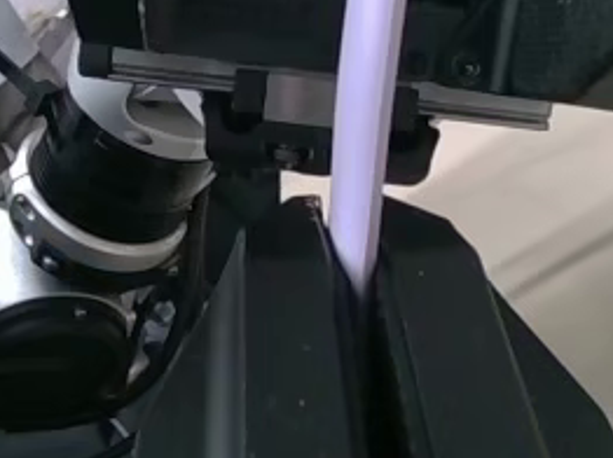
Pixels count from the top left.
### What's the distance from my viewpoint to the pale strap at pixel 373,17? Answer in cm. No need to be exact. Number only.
7

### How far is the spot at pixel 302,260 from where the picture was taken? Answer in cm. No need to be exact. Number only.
8

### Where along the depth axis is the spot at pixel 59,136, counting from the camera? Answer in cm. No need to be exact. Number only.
31

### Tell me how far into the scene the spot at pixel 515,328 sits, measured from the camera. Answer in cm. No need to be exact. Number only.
8

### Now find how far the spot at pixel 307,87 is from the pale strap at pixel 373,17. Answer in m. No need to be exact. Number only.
0.07

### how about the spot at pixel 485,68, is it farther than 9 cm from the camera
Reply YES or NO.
YES.

